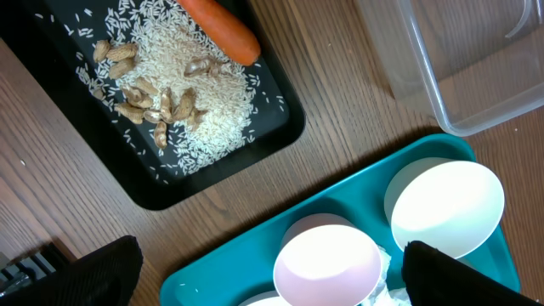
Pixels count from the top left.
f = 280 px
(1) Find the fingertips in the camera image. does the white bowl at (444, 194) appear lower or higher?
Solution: higher
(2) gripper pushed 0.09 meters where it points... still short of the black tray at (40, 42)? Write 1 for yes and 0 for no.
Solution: 1
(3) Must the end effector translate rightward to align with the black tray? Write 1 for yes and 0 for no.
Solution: 0
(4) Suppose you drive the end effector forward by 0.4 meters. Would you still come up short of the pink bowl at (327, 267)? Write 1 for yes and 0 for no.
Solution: 0
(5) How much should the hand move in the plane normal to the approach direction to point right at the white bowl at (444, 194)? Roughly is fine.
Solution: right 0.20 meters, down 0.11 meters
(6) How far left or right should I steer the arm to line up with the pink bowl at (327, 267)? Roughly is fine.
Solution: right 0.07 meters
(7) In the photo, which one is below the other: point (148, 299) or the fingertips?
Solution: point (148, 299)
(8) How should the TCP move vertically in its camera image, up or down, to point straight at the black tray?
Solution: up
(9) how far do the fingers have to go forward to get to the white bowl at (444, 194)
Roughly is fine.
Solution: 0.20 meters
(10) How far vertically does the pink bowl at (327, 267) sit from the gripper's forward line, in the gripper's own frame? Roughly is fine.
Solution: down 0.21 meters
